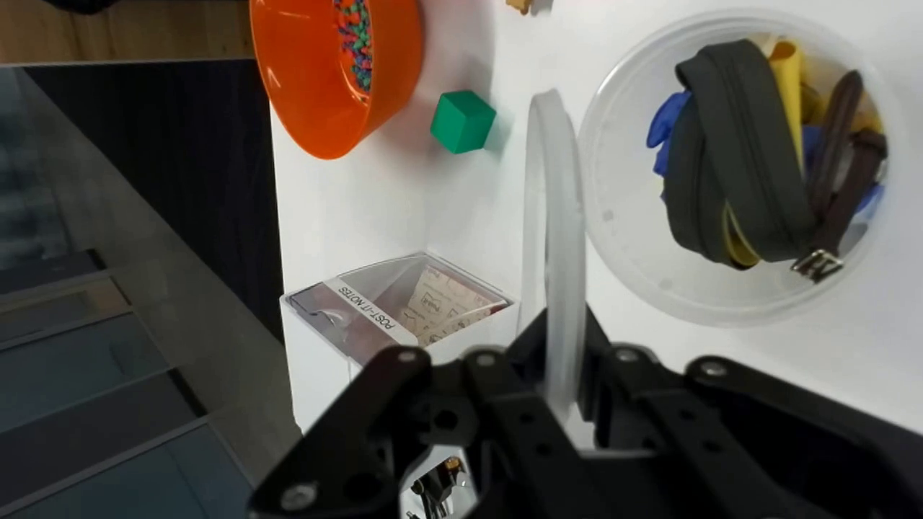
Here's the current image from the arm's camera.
What width must the gripper clear to close on the green block?
a) 6.0 cm
b) 2.6 cm
c) 3.9 cm
d) 1.7 cm
c) 3.9 cm
Of the green block and the translucent lid, which lies nearer to the camera?
a) the translucent lid
b) the green block
a) the translucent lid
please estimate depth for the uncovered tub
a) 23.6 cm
b) 48.7 cm
c) 206.8 cm
d) 100.4 cm
a) 23.6 cm
